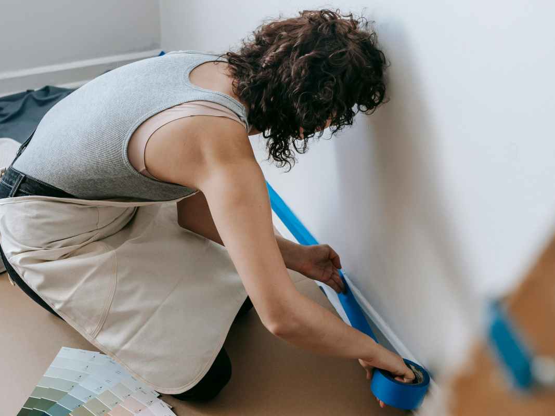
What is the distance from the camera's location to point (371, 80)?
1.26 meters

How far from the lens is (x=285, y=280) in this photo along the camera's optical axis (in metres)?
1.16

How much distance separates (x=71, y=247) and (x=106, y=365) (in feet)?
1.21

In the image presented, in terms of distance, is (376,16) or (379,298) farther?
(379,298)

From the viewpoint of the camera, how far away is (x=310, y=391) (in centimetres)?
158

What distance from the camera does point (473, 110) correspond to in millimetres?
1098

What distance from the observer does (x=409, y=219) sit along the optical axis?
1.41 m

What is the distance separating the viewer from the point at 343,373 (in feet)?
5.37

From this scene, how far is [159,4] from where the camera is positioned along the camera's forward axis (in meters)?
2.85

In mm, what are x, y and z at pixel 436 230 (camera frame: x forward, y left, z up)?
(1314, -350, -50)

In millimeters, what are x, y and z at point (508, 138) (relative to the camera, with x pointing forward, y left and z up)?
(1038, -403, 122)

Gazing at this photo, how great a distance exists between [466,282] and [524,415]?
107 centimetres

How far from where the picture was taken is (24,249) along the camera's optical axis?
1.44 m

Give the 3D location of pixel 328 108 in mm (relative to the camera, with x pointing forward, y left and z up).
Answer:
(1219, -104, 202)

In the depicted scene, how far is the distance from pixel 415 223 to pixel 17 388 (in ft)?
3.58

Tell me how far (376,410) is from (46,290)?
2.91 feet

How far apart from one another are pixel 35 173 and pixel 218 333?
58cm

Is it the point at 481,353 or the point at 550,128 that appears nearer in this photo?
the point at 481,353

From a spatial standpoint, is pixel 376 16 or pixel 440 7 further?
pixel 376 16

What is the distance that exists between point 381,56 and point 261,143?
34.9 inches

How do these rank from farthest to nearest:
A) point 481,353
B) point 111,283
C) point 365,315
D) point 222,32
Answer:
point 222,32 → point 365,315 → point 111,283 → point 481,353

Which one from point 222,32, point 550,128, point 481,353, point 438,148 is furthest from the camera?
point 222,32

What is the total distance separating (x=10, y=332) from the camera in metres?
1.71
